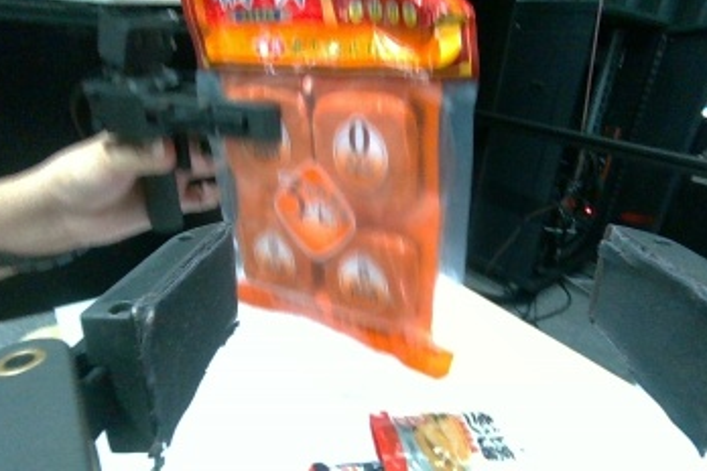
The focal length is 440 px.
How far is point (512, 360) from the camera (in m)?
0.553
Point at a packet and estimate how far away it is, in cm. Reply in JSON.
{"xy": [350, 51], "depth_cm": 22.9}
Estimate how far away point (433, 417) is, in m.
0.435
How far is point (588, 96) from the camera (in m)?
1.660
